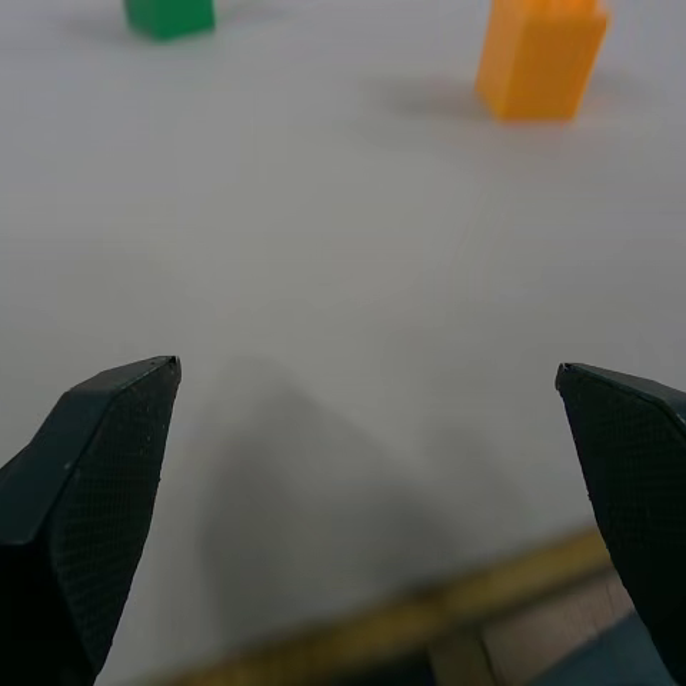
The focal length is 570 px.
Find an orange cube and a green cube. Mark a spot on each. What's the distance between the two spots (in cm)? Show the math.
Orange cube: pixel (542, 43), depth ≈ 20.0 cm
Green cube: pixel (165, 20), depth ≈ 25.9 cm
Gap across the image ≈ 15.9 cm
Depth gap = 25.9 - 20.0 = 5.9 cm
Distance = √(gap across the image² + depth gap²) = √(15.9² + 5.9²) = 17.0 cm
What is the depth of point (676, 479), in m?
0.069
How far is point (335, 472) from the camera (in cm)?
11.5
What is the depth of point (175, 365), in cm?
9.8
